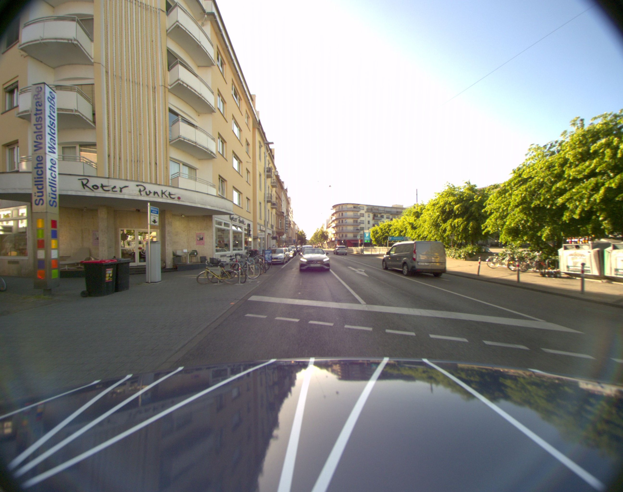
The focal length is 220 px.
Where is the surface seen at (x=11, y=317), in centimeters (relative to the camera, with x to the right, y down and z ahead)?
(-696, 159, 506)

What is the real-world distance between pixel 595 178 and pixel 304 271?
13.9 m

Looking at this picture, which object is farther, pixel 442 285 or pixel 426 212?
pixel 426 212

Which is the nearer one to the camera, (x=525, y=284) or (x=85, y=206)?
(x=525, y=284)

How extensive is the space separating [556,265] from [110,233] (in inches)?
900

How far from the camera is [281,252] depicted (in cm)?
1957

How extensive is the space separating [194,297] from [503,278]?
550 inches

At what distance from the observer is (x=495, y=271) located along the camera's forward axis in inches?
520

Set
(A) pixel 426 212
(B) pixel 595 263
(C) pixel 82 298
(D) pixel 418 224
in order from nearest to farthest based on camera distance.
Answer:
(C) pixel 82 298
(B) pixel 595 263
(A) pixel 426 212
(D) pixel 418 224

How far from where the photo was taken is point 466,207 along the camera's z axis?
65.7 feet

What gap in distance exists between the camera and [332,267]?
15.5m

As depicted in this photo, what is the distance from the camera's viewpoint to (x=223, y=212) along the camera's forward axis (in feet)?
43.8

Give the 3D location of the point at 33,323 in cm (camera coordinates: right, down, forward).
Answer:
(-589, 159, 462)

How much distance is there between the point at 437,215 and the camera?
23.3 m

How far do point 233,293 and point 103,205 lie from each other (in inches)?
343

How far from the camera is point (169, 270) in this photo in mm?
12429

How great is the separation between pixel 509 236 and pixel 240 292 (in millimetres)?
15561

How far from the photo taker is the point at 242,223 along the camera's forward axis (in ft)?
71.5

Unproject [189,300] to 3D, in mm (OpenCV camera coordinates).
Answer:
(-3725, 1574, 6626)

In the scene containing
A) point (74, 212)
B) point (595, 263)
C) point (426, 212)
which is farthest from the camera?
point (426, 212)

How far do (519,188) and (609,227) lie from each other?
5344 millimetres

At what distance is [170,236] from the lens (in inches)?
495

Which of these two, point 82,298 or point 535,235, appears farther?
point 535,235
